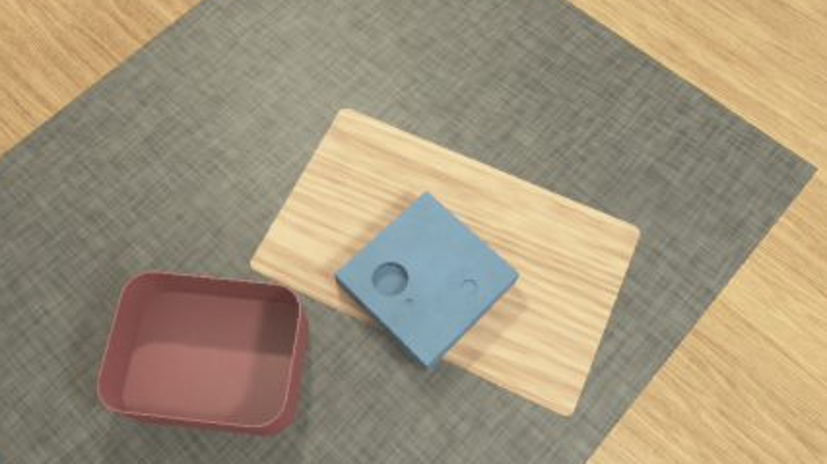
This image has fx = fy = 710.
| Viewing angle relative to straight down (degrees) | 23 degrees |
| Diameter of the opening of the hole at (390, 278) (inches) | 1.6 in |
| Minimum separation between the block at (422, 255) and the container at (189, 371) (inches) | 1.9 in |
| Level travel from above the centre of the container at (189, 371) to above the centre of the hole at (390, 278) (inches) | 8.2 in |
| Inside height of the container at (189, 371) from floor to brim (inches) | 2.6 in |
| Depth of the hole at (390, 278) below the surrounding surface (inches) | 0.5 in |
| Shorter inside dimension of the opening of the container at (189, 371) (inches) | 5.7 in |
